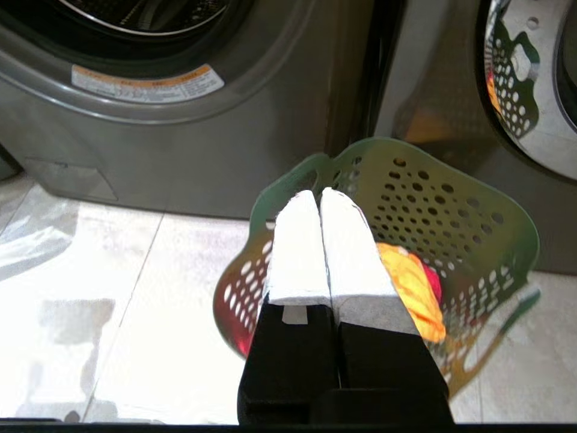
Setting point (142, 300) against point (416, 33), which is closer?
point (416, 33)

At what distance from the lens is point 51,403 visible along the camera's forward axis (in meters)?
0.676

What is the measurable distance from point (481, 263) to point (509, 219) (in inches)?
3.84

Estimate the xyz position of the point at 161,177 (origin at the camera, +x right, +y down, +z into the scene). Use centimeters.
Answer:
(-24.3, -7.6, 75.5)

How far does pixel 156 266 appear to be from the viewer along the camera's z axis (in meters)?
0.812

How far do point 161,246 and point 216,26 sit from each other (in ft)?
1.583

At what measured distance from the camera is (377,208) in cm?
70.6

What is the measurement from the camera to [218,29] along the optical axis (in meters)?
0.517

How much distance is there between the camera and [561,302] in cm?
77.7

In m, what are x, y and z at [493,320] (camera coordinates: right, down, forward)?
(0.238, 0.120, 0.451)

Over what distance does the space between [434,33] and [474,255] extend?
1.139ft

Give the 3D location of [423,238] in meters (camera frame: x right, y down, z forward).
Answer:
(0.237, 0.037, 0.684)

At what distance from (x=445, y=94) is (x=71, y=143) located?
625 millimetres

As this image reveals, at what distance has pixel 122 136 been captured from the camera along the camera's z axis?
666 millimetres

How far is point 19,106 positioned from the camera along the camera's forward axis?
63.7 cm

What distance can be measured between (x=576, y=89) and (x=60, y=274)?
3.005 ft

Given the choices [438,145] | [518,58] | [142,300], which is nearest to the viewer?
[518,58]

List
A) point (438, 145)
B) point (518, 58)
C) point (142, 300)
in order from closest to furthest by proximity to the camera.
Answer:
1. point (518, 58)
2. point (438, 145)
3. point (142, 300)

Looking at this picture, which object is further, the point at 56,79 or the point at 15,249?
the point at 15,249

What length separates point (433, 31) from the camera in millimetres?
439

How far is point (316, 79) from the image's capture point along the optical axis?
540 mm

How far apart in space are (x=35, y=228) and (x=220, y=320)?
2.091ft
